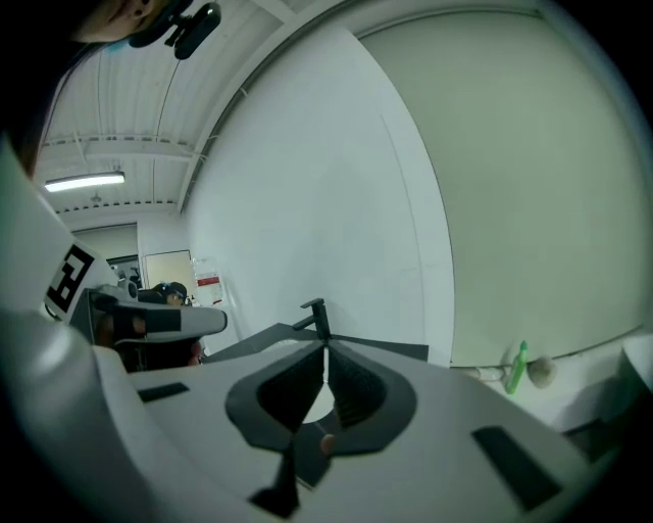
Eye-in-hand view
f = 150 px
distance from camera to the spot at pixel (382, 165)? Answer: Depth: 43.8 centimeters.
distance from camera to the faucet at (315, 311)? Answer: Depth: 58.1 centimeters.
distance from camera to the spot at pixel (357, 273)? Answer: Depth: 53.8 centimeters.
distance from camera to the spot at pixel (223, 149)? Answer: Depth: 111.0 centimeters.
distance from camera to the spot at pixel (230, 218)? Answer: Depth: 107.7 centimeters.
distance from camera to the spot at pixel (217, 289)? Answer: Depth: 115.3 centimeters.
